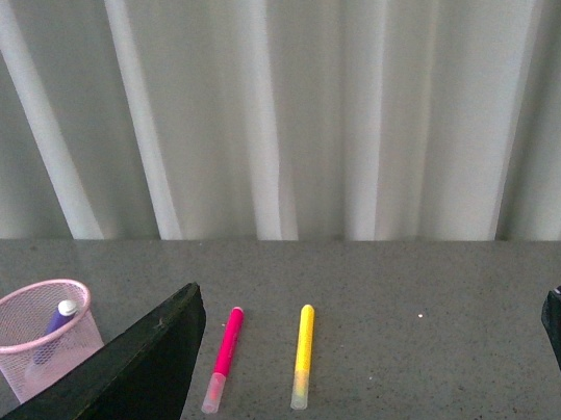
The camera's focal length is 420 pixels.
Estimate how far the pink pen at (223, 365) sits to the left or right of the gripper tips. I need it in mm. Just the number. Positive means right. -123
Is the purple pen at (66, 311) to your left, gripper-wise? yep
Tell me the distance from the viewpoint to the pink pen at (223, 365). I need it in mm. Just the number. 429
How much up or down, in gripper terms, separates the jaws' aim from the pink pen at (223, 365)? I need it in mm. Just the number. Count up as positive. -290
